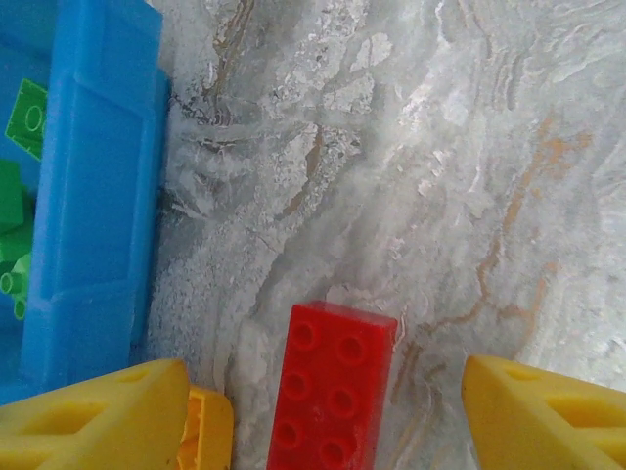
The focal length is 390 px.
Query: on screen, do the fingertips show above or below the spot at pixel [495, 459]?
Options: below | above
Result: above
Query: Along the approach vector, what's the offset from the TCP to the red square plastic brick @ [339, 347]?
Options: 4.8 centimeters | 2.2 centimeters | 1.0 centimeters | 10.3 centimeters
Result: 2.2 centimeters
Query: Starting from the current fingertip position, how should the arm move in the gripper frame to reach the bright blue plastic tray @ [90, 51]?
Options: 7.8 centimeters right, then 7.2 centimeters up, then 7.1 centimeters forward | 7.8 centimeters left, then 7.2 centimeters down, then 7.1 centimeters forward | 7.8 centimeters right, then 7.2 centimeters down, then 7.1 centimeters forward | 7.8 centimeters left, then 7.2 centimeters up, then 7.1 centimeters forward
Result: 7.8 centimeters left, then 7.2 centimeters up, then 7.1 centimeters forward
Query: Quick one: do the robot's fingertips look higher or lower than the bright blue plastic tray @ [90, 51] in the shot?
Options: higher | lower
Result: lower
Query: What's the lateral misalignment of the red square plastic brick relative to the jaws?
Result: 0.5 centimeters right
